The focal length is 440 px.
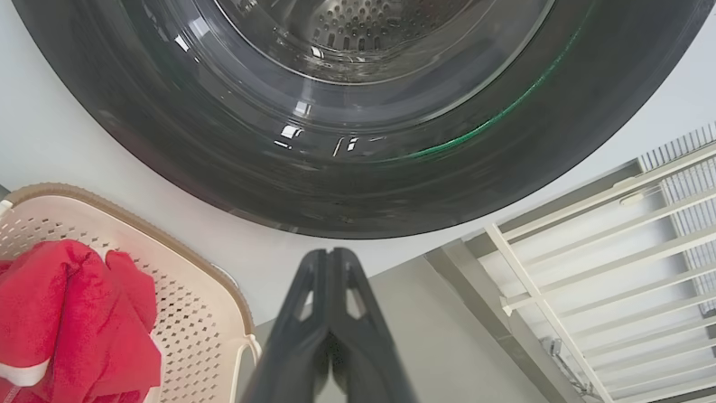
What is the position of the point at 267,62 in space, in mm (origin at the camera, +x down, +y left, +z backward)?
(-127, 82, -393)

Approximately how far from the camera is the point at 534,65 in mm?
339

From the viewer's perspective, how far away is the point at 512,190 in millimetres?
386

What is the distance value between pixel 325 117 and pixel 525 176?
18.3 cm

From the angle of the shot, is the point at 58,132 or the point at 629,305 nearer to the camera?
the point at 58,132

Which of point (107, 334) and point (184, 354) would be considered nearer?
point (107, 334)

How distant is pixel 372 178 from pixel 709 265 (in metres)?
1.607

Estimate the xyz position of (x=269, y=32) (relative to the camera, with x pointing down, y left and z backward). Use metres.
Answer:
(-0.153, 0.080, -0.388)

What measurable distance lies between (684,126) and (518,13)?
0.611 ft

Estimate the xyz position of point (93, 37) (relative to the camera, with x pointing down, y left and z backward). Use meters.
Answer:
(-0.124, 0.199, -0.312)

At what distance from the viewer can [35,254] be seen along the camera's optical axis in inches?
13.07

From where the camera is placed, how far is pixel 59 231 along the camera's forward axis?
41.3 cm

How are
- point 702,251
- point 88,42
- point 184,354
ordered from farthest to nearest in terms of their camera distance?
1. point 702,251
2. point 184,354
3. point 88,42

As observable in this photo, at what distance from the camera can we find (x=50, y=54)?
32.1 cm

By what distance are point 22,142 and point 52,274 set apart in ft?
0.550

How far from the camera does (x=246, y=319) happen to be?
506 mm

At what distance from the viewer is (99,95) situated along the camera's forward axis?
341 millimetres

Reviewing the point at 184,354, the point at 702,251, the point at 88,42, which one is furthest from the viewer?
the point at 702,251

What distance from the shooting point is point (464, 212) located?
0.403 m

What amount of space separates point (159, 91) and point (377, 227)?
0.225 metres

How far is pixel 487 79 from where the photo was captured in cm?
36.8

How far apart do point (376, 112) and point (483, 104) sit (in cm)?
9.4

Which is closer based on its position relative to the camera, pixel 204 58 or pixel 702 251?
pixel 204 58
